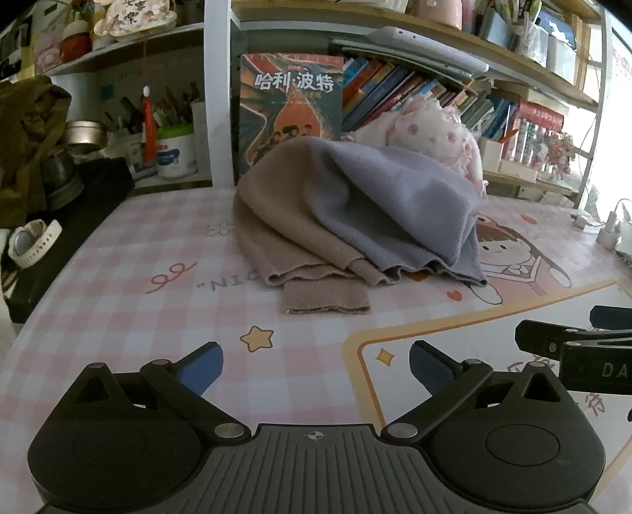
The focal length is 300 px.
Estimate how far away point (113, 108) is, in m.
0.516
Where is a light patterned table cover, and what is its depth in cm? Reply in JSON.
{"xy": [104, 309], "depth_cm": 22.9}
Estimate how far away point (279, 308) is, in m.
0.249
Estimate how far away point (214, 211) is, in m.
0.401
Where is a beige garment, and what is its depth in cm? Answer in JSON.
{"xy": [323, 273], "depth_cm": 27.4}
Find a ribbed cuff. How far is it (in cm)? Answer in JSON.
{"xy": [343, 295], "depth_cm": 25.7}
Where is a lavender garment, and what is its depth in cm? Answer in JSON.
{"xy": [395, 204], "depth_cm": 28.1}
